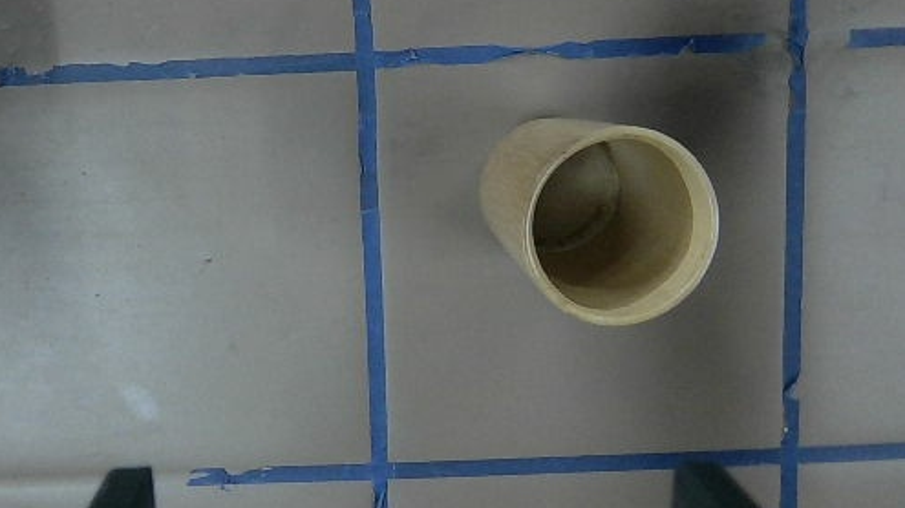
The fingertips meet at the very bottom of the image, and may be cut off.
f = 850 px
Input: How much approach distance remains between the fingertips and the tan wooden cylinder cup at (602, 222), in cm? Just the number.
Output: 30.6
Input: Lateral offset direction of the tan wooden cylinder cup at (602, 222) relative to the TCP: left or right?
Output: right
